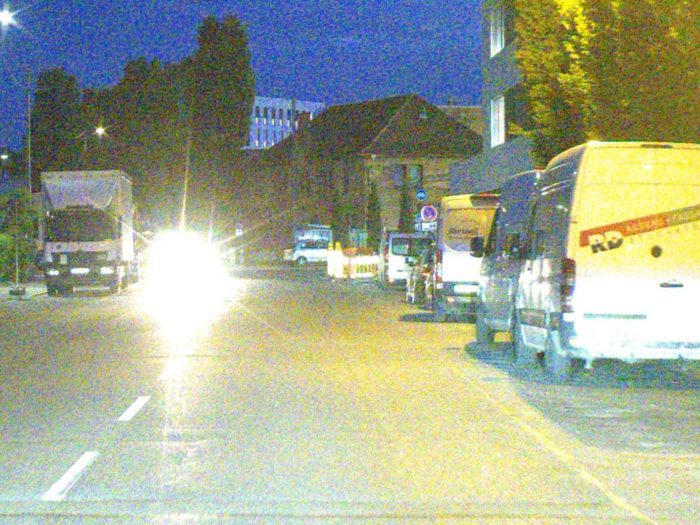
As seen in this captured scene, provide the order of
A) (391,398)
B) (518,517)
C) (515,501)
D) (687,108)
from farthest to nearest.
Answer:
(687,108), (391,398), (515,501), (518,517)

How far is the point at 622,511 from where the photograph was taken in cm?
1327

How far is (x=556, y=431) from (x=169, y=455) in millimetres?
3958

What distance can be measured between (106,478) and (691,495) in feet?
11.8

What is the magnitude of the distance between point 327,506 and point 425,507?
56cm

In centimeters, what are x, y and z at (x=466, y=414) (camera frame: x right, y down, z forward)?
(102, 132, 2055)

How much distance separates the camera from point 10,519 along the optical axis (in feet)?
40.9

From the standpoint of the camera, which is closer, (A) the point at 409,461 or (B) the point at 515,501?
(B) the point at 515,501

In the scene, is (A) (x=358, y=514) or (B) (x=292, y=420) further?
(B) (x=292, y=420)

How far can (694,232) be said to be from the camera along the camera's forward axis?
24645 mm

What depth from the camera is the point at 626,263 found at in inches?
972

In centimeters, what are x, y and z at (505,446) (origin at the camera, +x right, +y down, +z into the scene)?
(116, 135, 1746)

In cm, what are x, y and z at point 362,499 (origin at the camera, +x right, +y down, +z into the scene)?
(7, 139, 1394)

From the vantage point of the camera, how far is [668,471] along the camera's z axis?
51.4 feet

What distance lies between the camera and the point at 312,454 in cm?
1659

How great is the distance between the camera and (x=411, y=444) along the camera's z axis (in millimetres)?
17617

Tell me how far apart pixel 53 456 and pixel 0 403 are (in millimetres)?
5567

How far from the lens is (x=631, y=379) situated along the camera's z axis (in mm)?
26021

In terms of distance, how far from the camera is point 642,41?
38655 mm

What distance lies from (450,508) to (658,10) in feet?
83.7

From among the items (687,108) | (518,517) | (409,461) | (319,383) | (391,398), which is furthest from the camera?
(687,108)

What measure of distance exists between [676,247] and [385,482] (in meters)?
10.7

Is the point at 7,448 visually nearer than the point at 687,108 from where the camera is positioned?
Yes
